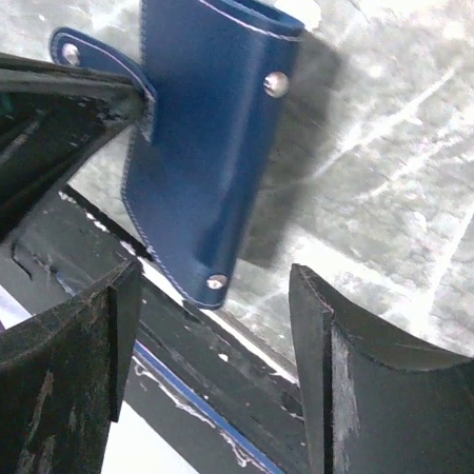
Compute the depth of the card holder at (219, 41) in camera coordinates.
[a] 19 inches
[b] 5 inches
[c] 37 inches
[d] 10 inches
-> [b]
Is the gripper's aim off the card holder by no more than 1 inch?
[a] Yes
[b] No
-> [b]
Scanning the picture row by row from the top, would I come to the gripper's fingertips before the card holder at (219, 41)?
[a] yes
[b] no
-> [b]
